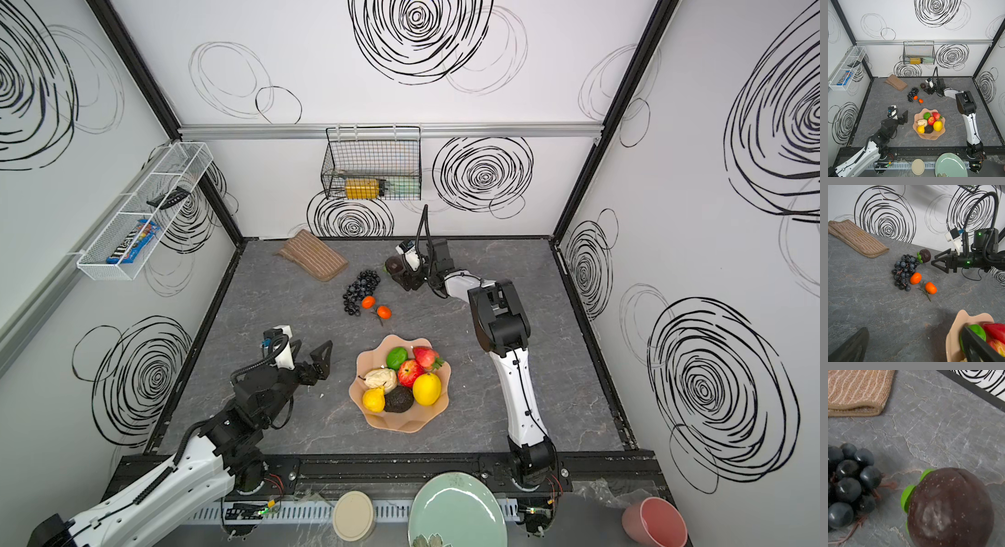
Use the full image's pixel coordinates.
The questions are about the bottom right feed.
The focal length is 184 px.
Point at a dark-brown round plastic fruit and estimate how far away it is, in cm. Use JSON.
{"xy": [949, 517], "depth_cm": 10.4}
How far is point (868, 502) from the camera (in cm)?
14.9
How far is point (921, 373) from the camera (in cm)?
28.5
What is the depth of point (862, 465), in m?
0.158
